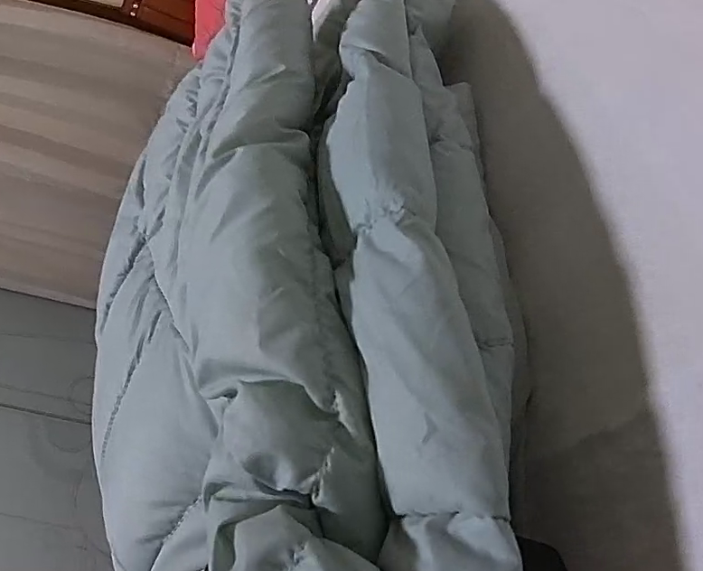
Could you estimate how far point (x=86, y=52) is from the camera, in metres? Round it. Answer: 1.6
Which object, point (x=580, y=416) or point (x=86, y=218), has more distance to the camera? Answer: point (x=86, y=218)
By what amount is point (x=119, y=138) deeper than point (x=391, y=540), in metres? Round it. Answer: 1.8
Tell me the distance from the camera to point (x=166, y=22). [metres] Round it. Answer: 1.6
Between point (x=86, y=52) and point (x=248, y=435), how far is it, in metres? Round it. Answer: 1.9
In this picture, how far from the camera is point (x=248, y=435), in metres? Round it. Answer: 0.1
Give me the direct distance from point (x=86, y=218) to point (x=391, y=540). [metres] Round it. Answer: 2.3
